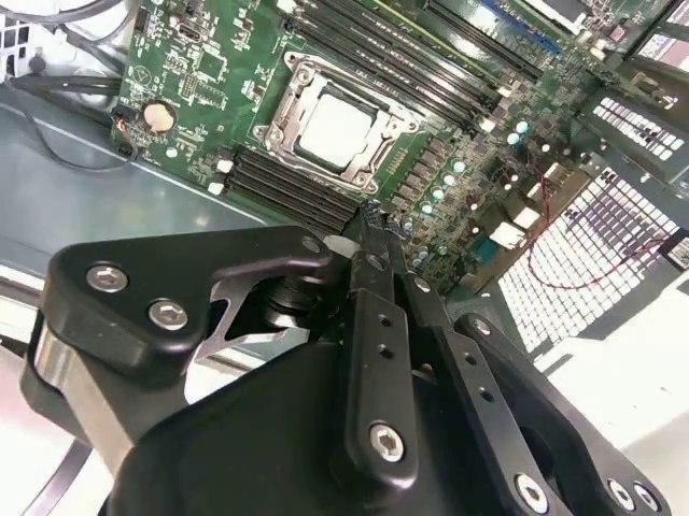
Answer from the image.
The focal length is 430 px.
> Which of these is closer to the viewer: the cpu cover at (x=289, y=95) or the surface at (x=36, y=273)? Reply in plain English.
The surface at (x=36, y=273), I think.
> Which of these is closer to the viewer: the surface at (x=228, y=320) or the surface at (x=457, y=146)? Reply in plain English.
The surface at (x=228, y=320), I think.
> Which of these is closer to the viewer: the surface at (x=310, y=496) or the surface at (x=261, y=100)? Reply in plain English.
The surface at (x=310, y=496), I think.
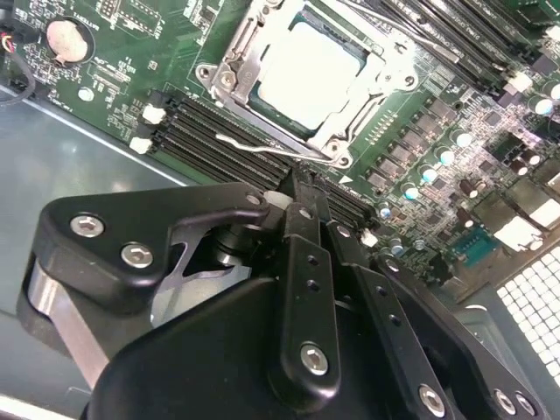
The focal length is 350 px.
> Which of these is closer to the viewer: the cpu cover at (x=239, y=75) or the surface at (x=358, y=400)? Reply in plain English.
The surface at (x=358, y=400), I think.
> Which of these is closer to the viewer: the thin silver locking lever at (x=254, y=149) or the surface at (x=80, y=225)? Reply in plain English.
The surface at (x=80, y=225), I think.
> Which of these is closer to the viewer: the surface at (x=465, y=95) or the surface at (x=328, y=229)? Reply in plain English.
The surface at (x=328, y=229), I think.
